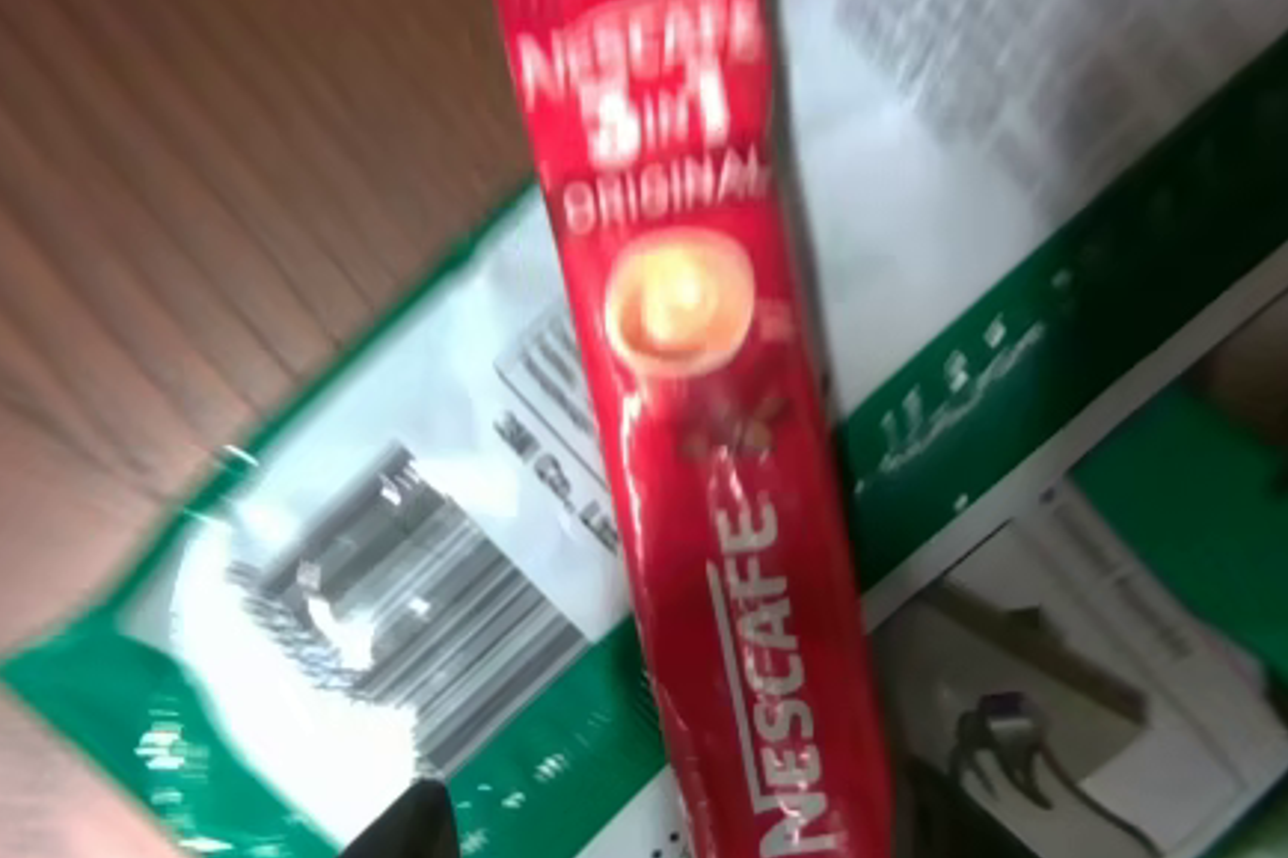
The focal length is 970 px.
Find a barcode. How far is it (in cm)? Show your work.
Position in the image: (399, 607)
Edge pixels: (319, 523), (503, 717)
Size in the image = sqrt((503 - 319)^2 + (717 - 523)^2) = 267 px
Actual size: about 3.5 cm
Depth = focal length * actual size / size in the image = 970 * 3.5 / 267 = 12.7 cm
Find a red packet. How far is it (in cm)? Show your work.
Position in the image: (636, 43)
Edge pixels: (619, 516), (836, 482)
Size in the image = sqrt((836 - 619)^2 + (516 - 482)^2) = 220 px
Actual size: about 2.7 cm
Depth = focal length * actual size / size in the image = 970 * 2.7 / 220 = 11.9 cm
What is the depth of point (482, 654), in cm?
12.8
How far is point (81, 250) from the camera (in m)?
0.135
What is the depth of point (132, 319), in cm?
13.6
